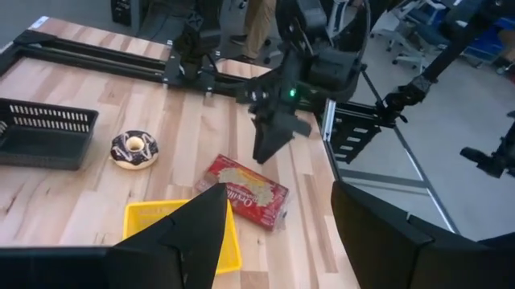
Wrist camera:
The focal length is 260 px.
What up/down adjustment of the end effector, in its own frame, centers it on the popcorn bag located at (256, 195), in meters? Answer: 0.21 meters down
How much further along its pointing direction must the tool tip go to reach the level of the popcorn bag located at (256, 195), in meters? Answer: ~0.35 meters
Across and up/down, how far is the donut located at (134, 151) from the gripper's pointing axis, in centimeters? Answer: 24 centimeters left, 11 centimeters down
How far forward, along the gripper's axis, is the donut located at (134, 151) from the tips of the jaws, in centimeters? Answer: ~34 centimeters
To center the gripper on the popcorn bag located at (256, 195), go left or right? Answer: left
